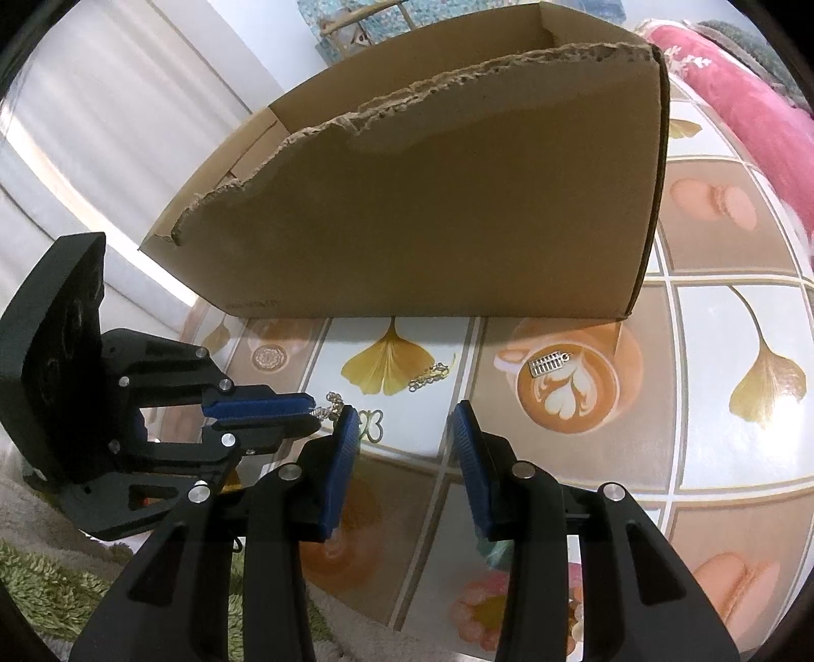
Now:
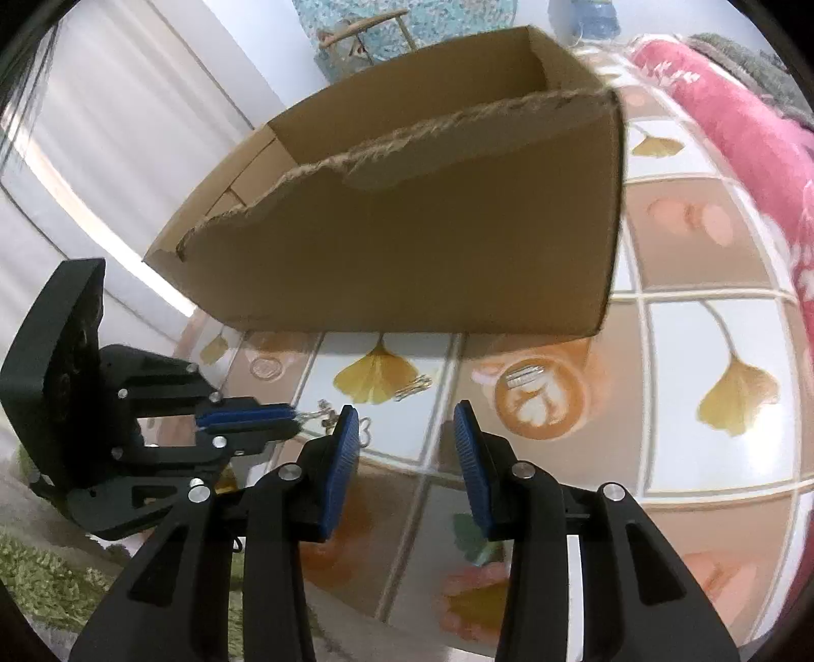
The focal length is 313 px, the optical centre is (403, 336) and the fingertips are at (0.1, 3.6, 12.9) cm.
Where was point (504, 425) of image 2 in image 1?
[529, 417]
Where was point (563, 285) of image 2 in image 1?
[597, 263]
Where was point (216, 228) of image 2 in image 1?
[212, 205]
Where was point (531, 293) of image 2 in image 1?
[561, 272]
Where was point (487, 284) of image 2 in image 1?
[514, 261]
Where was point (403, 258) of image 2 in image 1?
[419, 232]
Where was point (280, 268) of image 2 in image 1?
[281, 247]
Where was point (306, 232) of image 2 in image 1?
[309, 205]
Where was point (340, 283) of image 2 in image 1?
[348, 262]
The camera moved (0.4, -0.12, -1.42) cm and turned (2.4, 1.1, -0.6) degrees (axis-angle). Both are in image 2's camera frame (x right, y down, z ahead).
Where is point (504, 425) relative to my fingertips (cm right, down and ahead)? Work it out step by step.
In image 1: (529, 417)
Lens distortion: too large to triangulate
Depth by eye: about 13.2 cm
Right of the camera: about 4.5 cm
Down from the camera: about 4.0 cm
From the fingertips = (right, down, depth) - fingertips = (4.5, 4.0, 13.2) - (0.1, 3.6, 12.9) = (4.4, 0.4, 0.3) cm
Between the fingers? maybe
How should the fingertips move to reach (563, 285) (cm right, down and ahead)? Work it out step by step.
In image 1: (597, 263)
Lens distortion: too large to triangulate
Depth by eye: about 11.1 cm
Right of the camera: about 6.3 cm
Down from the camera: about -2.0 cm
From the fingertips = (right, down, depth) - fingertips = (6.3, -2.0, 11.1) - (0.1, 3.6, 12.9) = (6.2, -5.6, -1.8) cm
Between the fingers? no
